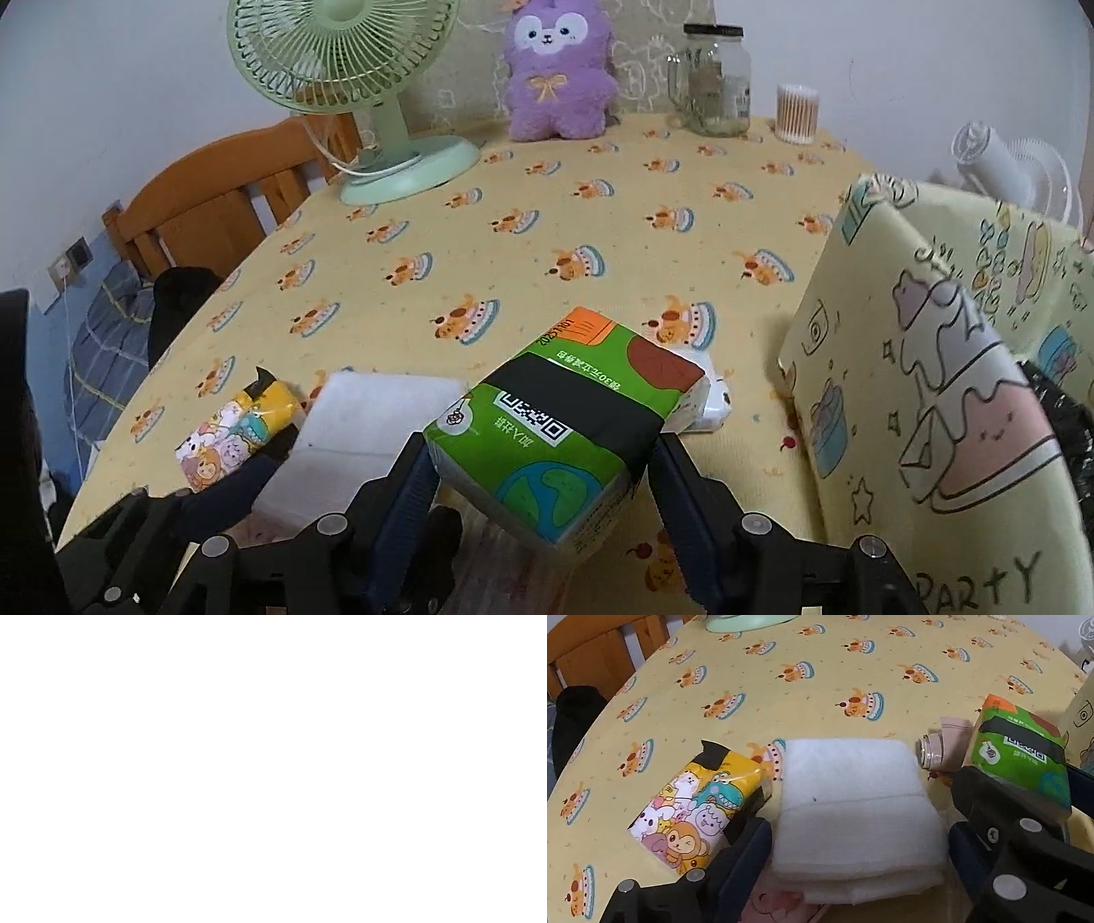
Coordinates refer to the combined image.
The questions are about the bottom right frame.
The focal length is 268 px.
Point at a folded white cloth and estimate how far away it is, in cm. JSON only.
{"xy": [855, 806], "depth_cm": 11.3}
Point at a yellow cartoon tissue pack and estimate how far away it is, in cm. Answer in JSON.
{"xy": [699, 815], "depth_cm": 10.6}
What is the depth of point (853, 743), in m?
0.14
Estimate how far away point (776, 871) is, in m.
0.09
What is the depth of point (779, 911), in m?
0.09
